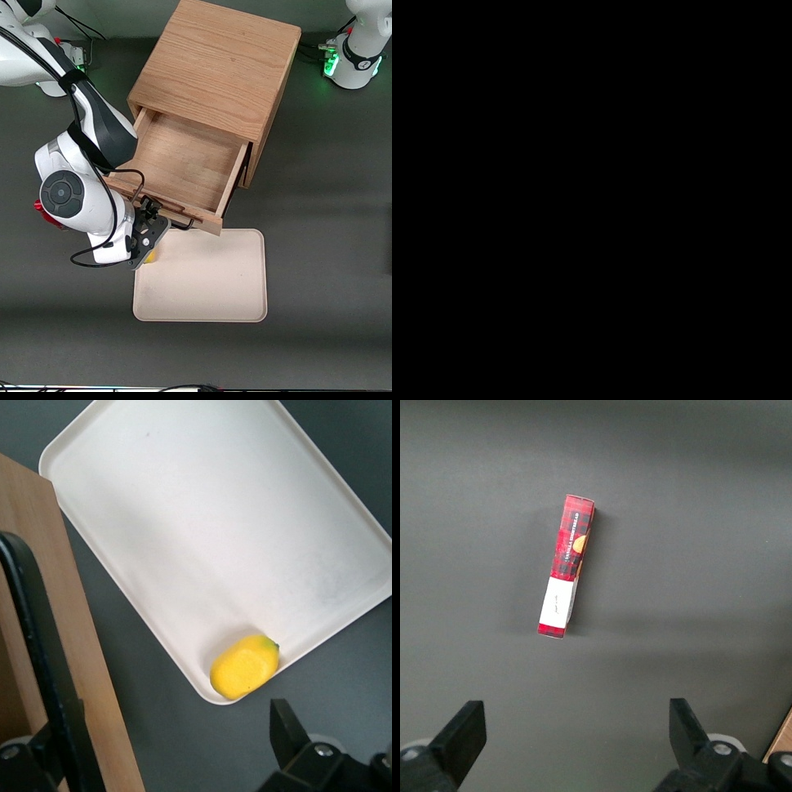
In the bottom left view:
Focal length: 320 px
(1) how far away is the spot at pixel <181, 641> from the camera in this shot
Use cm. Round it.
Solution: 38
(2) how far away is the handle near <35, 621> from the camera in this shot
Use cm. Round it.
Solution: 10
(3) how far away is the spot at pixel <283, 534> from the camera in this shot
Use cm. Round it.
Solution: 35
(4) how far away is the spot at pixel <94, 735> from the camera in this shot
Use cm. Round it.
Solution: 18
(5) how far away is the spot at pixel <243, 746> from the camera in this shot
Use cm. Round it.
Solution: 38
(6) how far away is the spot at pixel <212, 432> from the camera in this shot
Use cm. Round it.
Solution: 36
